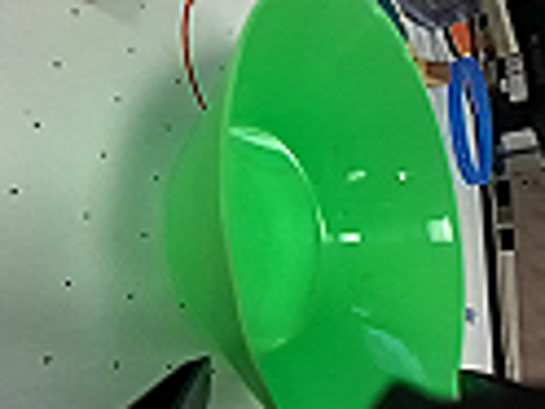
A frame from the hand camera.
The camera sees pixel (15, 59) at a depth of 0.14 metres.
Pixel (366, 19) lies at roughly 0.20 metres from the camera.
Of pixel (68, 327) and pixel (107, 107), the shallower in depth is pixel (68, 327).
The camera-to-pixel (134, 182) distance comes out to 0.17 metres.
